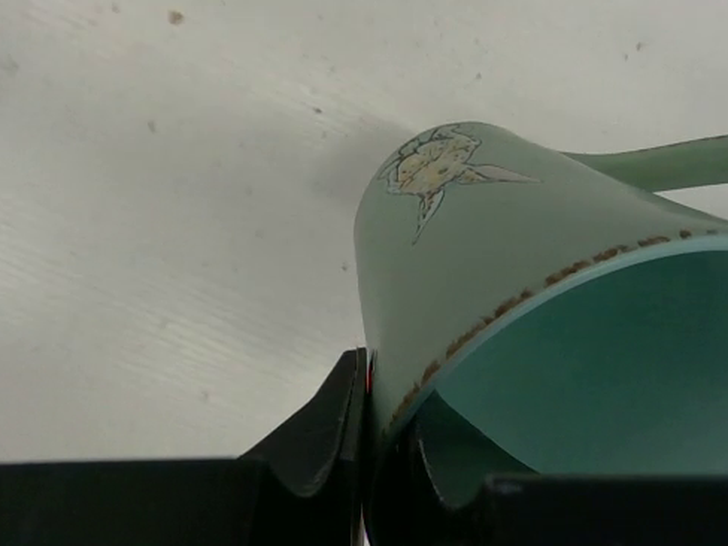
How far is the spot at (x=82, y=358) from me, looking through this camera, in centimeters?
About 28.1 cm.
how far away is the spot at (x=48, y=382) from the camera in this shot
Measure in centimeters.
About 28.1 cm.
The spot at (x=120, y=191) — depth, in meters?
About 0.267 m.
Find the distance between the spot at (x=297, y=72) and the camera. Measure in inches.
About 10.5 in.
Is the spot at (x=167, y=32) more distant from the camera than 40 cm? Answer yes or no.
No.
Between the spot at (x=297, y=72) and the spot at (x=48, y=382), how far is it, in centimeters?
About 18.7 cm.
